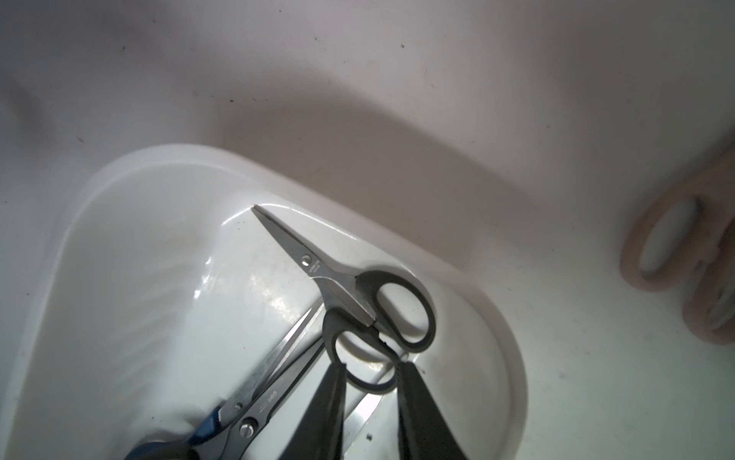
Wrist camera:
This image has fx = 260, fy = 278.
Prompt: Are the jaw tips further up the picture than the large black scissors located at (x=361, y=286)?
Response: no

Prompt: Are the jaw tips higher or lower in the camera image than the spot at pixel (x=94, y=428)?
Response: higher

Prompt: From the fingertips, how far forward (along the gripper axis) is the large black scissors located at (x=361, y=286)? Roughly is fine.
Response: 5 centimetres

